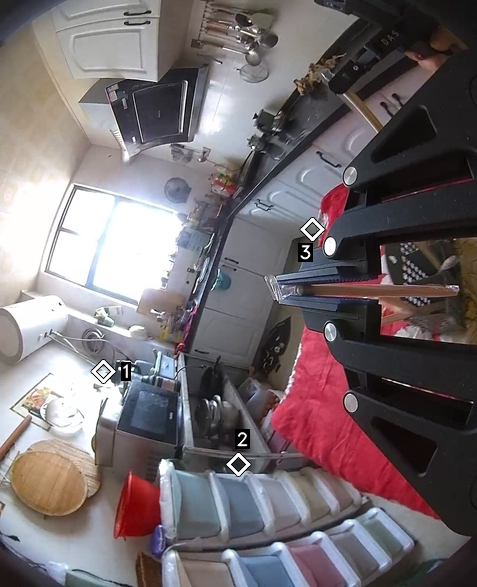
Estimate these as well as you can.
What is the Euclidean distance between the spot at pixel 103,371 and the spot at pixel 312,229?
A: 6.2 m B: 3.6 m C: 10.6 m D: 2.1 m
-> D
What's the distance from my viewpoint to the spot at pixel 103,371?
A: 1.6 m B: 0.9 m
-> A
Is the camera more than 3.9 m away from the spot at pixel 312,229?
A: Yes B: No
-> B
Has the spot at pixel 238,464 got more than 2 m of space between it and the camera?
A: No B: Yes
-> A
